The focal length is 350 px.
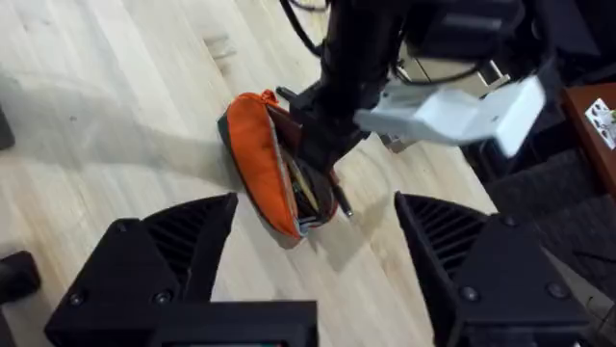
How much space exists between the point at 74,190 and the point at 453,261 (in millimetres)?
472

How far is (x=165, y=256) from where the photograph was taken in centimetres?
12.7

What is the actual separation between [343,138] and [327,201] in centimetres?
20.6

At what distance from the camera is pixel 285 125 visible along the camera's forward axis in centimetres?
49.9

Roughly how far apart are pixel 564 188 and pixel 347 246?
2.34m

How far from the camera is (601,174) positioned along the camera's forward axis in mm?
1154

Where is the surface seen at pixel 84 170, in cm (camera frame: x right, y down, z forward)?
(-29.4, 0.2, 45.4)

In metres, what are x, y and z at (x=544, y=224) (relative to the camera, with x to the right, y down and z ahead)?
(1.388, 0.334, 2.107)

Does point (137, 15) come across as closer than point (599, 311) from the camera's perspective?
Yes

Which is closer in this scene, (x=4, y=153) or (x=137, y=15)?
(x=4, y=153)

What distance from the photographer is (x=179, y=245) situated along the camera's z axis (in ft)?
0.44

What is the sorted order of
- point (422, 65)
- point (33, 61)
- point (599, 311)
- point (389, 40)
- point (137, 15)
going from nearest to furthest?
1. point (389, 40)
2. point (33, 61)
3. point (137, 15)
4. point (422, 65)
5. point (599, 311)

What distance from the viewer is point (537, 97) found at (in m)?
0.27

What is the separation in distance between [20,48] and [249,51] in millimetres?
318

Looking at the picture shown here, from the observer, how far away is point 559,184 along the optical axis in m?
2.28

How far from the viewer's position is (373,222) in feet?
1.97

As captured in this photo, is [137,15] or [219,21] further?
[219,21]

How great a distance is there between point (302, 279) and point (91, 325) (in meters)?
0.44

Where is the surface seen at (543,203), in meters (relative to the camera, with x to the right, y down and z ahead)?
(1.419, 0.218, 2.163)

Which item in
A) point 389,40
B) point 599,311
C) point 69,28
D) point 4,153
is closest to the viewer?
point 389,40

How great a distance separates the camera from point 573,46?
2.05m

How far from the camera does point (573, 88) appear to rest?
1.23 m
